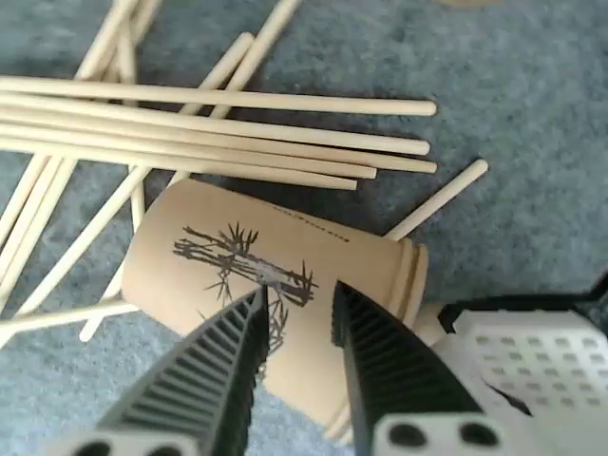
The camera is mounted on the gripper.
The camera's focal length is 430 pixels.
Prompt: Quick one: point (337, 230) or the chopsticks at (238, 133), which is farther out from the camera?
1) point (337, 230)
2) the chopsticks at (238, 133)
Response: 2

